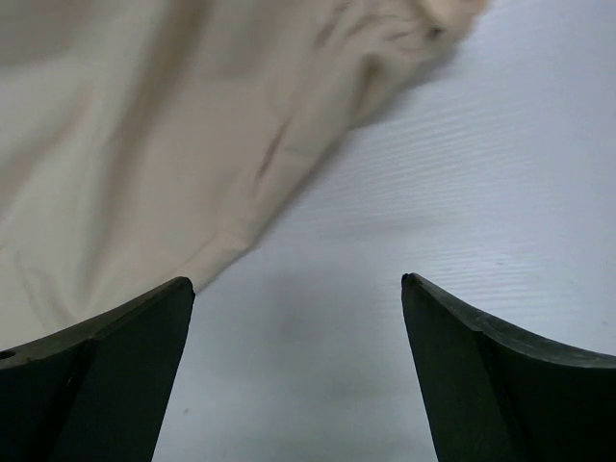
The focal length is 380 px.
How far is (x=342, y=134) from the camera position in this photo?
213 mm

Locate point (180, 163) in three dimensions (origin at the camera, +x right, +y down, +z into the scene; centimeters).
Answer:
(-8.0, -4.4, 23.4)

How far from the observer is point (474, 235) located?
214 millimetres

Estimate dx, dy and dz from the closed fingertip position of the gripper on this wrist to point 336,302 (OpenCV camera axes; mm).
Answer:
(22, 24, 90)

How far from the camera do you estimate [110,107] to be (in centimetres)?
23.3

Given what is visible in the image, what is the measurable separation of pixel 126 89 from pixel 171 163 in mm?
51

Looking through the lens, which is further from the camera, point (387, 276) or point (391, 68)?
point (387, 276)

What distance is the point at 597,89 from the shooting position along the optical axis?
0.610ft

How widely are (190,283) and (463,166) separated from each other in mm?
153

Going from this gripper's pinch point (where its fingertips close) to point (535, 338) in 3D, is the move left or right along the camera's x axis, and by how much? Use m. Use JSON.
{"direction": "right", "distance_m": 0.055}

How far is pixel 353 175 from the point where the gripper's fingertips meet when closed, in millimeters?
91

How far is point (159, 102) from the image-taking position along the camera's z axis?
227mm

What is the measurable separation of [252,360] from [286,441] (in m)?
0.068

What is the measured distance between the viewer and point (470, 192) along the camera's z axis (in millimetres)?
209

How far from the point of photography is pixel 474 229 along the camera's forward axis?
0.699 feet

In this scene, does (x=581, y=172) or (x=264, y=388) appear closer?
(x=581, y=172)

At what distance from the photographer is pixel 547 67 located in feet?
0.615

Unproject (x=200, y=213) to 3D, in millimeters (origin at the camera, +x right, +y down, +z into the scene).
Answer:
(-69, -13, 240)

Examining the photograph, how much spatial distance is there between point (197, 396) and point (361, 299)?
0.472ft

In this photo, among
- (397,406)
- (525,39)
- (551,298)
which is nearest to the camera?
(525,39)

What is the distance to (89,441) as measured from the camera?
0.080 metres

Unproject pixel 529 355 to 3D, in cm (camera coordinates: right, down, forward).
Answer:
(4.0, 2.2, 6.9)

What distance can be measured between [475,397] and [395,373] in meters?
0.171

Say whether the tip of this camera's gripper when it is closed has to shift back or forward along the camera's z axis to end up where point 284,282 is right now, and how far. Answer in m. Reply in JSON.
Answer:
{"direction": "forward", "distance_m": 0.092}

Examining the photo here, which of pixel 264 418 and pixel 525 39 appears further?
pixel 264 418

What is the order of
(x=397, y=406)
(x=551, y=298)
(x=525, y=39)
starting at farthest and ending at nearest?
1. (x=397, y=406)
2. (x=551, y=298)
3. (x=525, y=39)

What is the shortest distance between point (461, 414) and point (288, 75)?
0.602ft
